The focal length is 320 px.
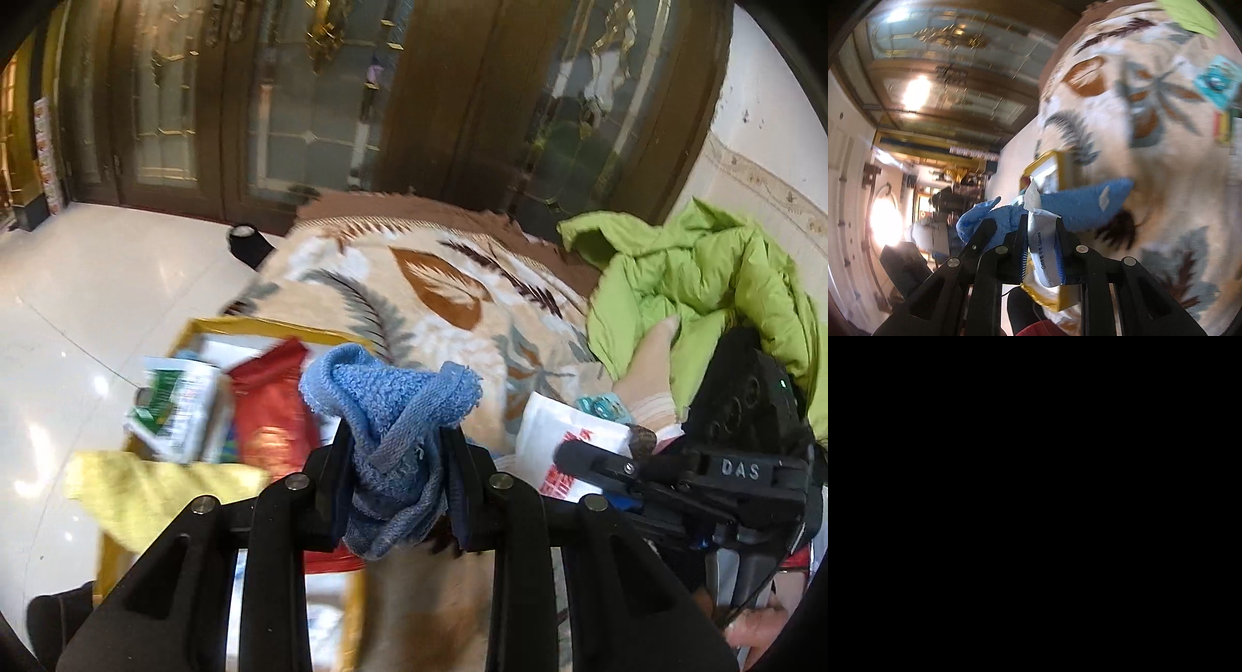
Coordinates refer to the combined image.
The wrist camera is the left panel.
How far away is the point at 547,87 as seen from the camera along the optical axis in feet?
2.039

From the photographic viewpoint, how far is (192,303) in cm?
83.6

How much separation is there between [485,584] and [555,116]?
1050 millimetres

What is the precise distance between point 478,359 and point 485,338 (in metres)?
0.034

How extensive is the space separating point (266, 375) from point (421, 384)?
0.161 m

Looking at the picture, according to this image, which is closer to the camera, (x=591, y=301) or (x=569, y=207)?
(x=591, y=301)

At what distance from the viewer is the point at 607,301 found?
425mm

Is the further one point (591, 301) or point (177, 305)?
point (177, 305)

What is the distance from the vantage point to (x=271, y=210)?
1108 mm

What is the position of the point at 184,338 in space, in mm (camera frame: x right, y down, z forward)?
(-199, -1, 249)

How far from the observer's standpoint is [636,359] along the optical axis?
1.248 ft

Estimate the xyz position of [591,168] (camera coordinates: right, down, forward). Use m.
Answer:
(0.603, -0.532, 0.761)

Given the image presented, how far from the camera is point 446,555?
20.6 cm

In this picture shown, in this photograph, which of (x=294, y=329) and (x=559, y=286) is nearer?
(x=294, y=329)

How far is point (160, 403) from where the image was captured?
0.613ft

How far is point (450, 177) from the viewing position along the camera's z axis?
89.8cm

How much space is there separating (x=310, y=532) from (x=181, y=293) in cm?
106.3
